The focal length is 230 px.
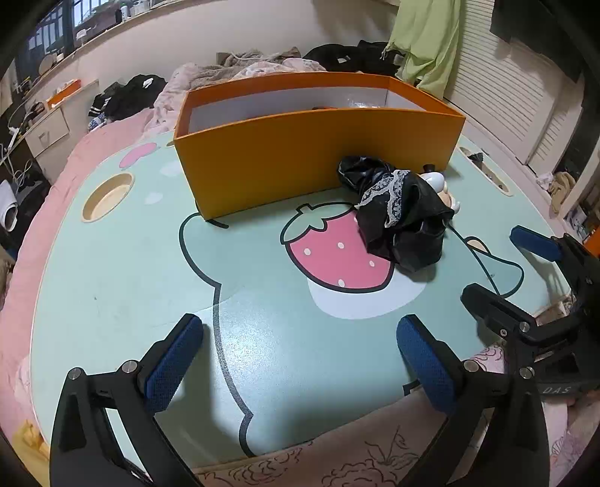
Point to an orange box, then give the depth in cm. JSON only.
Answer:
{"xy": [319, 150], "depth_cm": 13.7}

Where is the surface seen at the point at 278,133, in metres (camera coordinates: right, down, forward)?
(-0.012, -0.067, 0.118)

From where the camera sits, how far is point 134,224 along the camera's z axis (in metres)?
0.15

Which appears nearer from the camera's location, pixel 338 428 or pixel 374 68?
pixel 338 428

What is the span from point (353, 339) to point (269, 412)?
58 mm

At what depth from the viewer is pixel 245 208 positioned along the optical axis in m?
0.16

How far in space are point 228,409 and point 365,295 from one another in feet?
0.32

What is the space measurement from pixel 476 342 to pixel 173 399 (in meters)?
0.18

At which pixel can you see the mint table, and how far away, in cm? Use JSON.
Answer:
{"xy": [113, 281], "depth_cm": 12.5}

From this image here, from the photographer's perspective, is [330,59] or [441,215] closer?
[441,215]

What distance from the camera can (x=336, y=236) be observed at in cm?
15.0

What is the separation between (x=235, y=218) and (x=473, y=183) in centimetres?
24.2

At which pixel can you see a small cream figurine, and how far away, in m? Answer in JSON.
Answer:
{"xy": [439, 184], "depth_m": 0.134}

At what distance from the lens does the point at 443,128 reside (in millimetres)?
145

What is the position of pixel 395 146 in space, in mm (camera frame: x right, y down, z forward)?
(74, -81, 151)

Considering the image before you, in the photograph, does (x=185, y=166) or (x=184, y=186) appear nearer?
(x=185, y=166)

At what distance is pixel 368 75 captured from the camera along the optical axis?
0.20 m

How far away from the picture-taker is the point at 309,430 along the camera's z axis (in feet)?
0.28

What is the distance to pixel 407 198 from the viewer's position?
0.361ft

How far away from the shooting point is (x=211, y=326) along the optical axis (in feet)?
0.38
